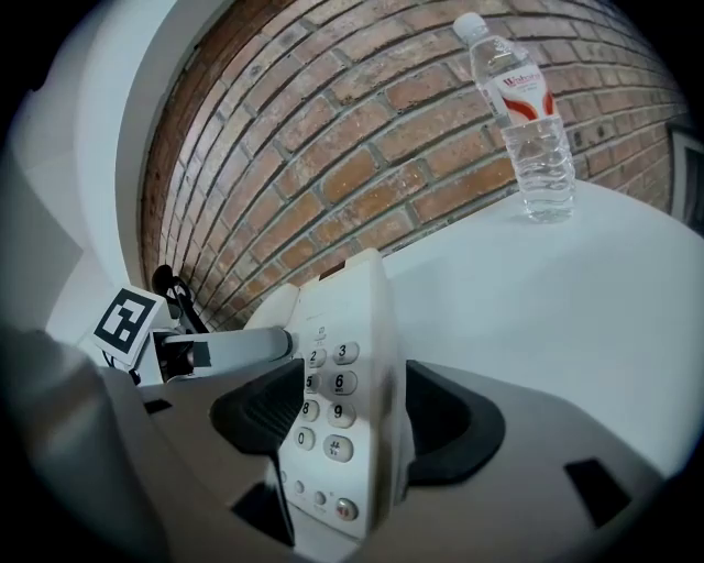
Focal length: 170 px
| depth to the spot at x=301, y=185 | 27.6cm |
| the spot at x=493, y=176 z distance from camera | 20.2cm |
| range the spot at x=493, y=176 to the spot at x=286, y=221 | 39.8cm |
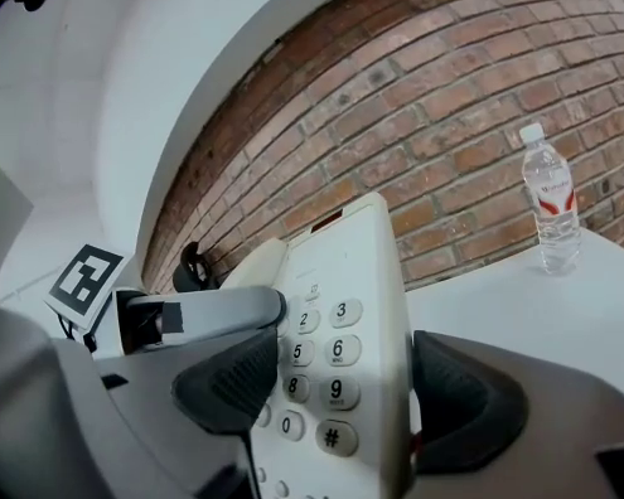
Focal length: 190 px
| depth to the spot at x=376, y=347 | 6.9cm |
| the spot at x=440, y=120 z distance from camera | 26.2cm |
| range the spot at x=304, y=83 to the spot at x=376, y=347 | 52.0cm |
